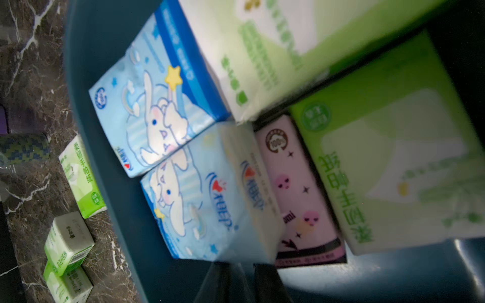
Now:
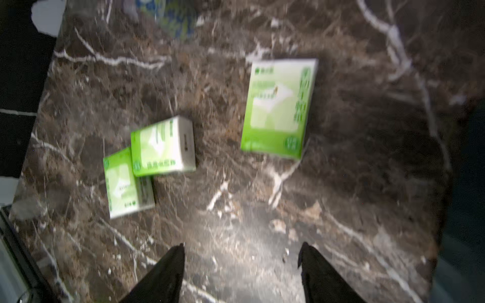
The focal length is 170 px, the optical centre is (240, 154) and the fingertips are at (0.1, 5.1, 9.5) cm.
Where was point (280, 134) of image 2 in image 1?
[87, 195]
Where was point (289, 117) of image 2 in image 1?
[85, 182]
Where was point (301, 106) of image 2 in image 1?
[86, 171]
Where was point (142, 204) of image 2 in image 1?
[76, 295]
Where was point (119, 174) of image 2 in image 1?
[52, 282]
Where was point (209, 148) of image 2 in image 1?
[94, 222]
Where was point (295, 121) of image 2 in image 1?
[88, 182]
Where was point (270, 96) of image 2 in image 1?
[72, 174]
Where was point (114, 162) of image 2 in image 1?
[46, 276]
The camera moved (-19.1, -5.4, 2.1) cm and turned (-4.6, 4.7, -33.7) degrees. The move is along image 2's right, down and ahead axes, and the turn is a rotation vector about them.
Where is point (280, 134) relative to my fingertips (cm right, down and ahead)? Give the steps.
In image 1: (87, 195)
Lens distortion: small
Corrected for the turn = (87, 195) rotated by (4.6, -4.7, 33.7) degrees = (67, 81)
Shift in x = 67 - 280 = -213 px
Pixels from centre = 67 - 240 = -173 px
Depth = (focal length * move right - pixels from centre * move ahead) / shift = (170 * (-19.1) - (-173) * 2.1) / (-213) = (-3247 - (-363.3)) / (-213) = -2883.7 / (-213) = 13.5 cm
Right of the camera = (x - centre x) * depth / focal length = (280 - 240) * 13.5 / 170 = 3.2 cm
Down from the camera = (y - centre y) * depth / focal length = (134 - 154) * 13.5 / 170 = -1.6 cm
Offset = (right, down, depth) - fingertips = (3.2, -1.6, 13.5) - (0.1, 5.1, 9.5) = (3.1, -6.7, 4.0) cm
Between the fingers? no
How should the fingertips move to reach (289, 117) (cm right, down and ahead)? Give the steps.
In image 1: (85, 182)
Lens distortion: small
Corrected for the turn = (85, 182) rotated by (4.6, -4.7, 33.7) degrees = (72, 67)
Shift in x = 72 - 289 = -217 px
Pixels from centre = 72 - 240 = -168 px
Depth = (focal length * move right - pixels from centre * move ahead) / shift = (170 * (-19.1) - (-168) * 2.1) / (-217) = (-3247 - (-352.8)) / (-217) = -2894.2 / (-217) = 13.3 cm
Right of the camera ~ 3.9 cm
Down from the camera ~ -2.7 cm
Offset = (right, down, depth) - fingertips = (3.9, -2.7, 13.3) - (0.1, 5.1, 9.5) = (3.8, -7.8, 3.8) cm
Between the fingers? no
